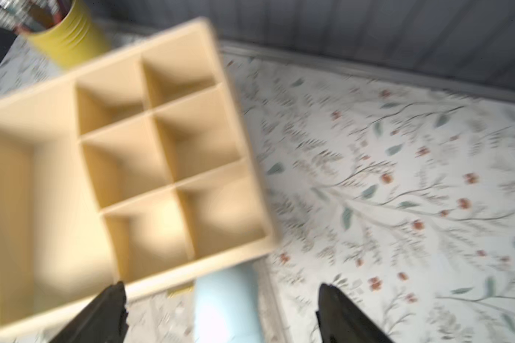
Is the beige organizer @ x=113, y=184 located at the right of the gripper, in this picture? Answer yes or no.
no

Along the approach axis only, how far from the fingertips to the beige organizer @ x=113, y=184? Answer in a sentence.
Depth-wise, along the approach, the beige organizer @ x=113, y=184 lies in front of the fingers by 11.0 cm.

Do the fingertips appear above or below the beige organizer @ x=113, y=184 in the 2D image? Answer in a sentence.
The fingertips appear below the beige organizer @ x=113, y=184 in the 2D image.

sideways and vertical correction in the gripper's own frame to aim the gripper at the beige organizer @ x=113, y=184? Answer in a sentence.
In the gripper frame, pointing the fingers straight at the beige organizer @ x=113, y=184 calls for a shift of 9.2 cm to the left and 2.1 cm down.

